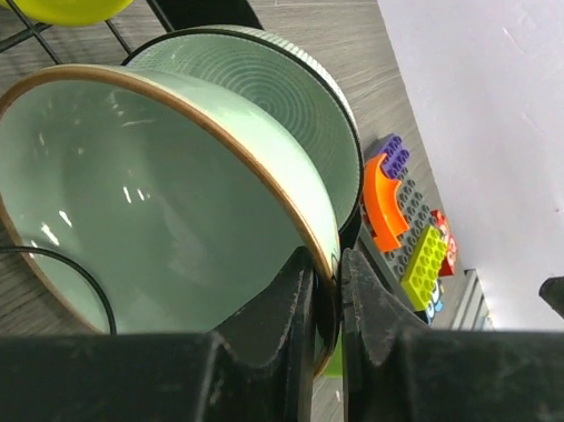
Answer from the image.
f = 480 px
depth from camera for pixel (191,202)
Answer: 176 mm
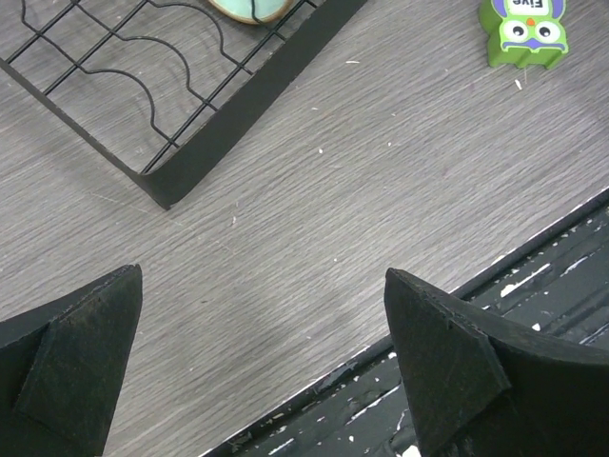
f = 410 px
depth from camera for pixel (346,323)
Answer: 266 mm
